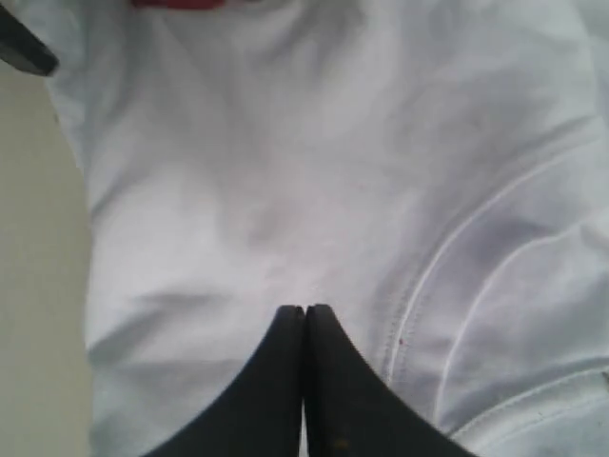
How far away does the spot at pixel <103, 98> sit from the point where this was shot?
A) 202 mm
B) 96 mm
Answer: A)
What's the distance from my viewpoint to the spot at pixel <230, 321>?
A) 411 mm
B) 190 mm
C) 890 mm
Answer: B)
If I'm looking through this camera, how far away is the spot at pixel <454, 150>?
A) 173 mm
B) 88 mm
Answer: A)
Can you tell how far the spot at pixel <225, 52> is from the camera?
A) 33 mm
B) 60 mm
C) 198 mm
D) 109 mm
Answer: C)
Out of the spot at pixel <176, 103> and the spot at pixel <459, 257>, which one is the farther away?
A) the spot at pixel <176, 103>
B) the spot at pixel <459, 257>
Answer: A)
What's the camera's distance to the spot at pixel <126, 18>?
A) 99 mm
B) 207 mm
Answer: B)
